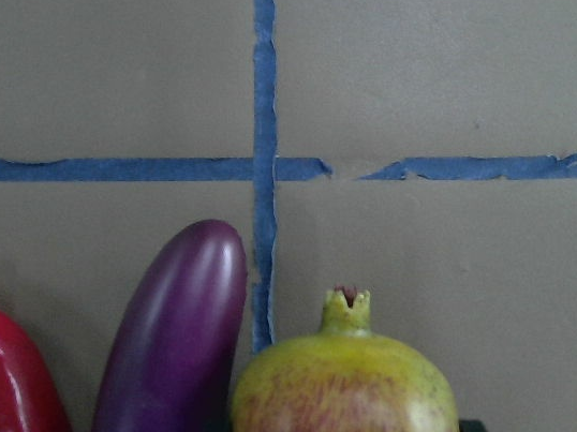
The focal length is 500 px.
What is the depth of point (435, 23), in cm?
22.6
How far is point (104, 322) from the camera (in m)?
0.196
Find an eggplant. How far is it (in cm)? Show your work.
Location: (169, 365)
Opposite edges: (122, 320), (237, 338)
Apparent span = √((237 - 122)² + (338 - 320)²) = 116 px
Physical span ≈ 4.0 cm
Depth = focal length × physical span / apparent span = 500 × 4.0 / 116 = 17.2 cm
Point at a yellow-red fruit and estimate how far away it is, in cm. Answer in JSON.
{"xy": [345, 377], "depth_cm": 13.4}
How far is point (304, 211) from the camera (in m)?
0.206
